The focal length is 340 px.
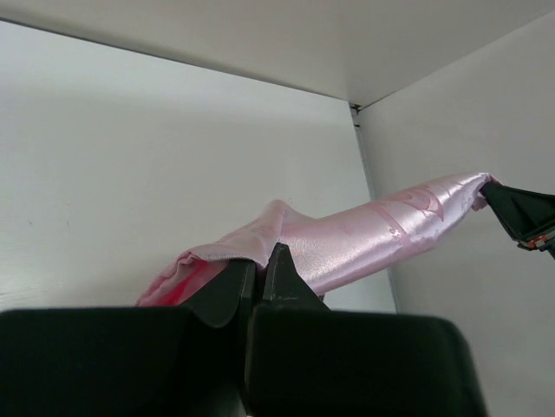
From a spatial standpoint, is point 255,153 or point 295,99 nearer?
point 255,153

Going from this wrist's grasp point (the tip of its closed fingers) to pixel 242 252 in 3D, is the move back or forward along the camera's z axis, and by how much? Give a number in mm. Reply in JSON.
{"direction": "back", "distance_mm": 24}

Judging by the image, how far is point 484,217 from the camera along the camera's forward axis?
2.582 feet

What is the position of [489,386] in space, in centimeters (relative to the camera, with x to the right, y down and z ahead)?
(49.6, 40.8, 78.8)

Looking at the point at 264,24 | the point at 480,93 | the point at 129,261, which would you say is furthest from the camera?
the point at 480,93

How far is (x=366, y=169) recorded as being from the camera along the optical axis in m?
1.017

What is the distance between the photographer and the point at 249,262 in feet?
0.379

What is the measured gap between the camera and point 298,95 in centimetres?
88.2

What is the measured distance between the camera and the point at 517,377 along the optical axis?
2.442 ft

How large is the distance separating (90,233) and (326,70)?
2.002 feet

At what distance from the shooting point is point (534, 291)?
71.6 cm

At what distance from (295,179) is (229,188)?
187 mm

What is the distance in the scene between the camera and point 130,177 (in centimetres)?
55.9

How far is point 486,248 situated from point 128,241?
0.763m

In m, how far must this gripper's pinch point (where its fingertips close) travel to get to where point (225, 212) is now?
0.515

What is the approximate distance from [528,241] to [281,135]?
0.540 meters

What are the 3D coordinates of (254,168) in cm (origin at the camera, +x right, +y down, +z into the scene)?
(-4.9, -9.3, 73.2)

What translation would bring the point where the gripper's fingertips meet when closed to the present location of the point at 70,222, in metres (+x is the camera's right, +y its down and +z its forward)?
(-0.297, 0.000, 0.345)

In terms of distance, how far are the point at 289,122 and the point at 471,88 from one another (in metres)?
0.437

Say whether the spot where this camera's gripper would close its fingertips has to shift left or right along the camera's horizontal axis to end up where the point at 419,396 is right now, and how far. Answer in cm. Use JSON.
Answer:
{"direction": "right", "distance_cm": 1.8}

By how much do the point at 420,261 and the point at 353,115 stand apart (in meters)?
0.471

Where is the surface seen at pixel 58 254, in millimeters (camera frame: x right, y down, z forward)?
(-310, 60, 477)

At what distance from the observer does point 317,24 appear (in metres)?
0.627

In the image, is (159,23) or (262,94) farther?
(262,94)

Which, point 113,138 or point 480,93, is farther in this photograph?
point 480,93

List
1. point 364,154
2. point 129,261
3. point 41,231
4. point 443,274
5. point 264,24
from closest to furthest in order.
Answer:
1. point 41,231
2. point 129,261
3. point 264,24
4. point 443,274
5. point 364,154

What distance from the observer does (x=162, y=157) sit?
60.0 centimetres
